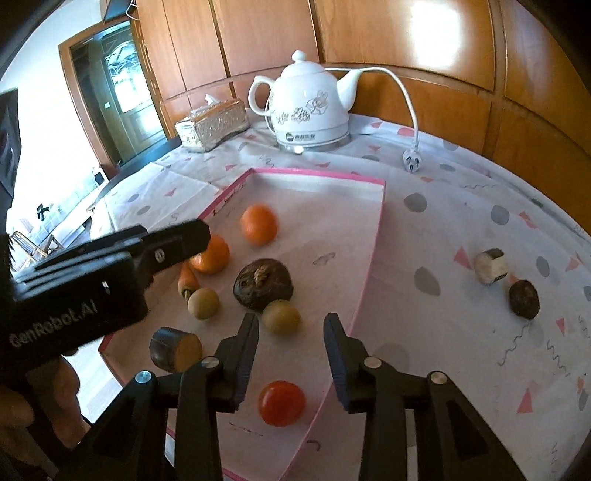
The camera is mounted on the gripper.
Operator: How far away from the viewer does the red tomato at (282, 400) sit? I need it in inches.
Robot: ~4.4 in
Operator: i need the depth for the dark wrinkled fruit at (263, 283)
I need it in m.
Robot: ~0.171 m
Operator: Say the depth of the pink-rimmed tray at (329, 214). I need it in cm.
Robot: ~24.8 cm
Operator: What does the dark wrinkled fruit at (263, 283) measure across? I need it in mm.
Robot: ~47 mm
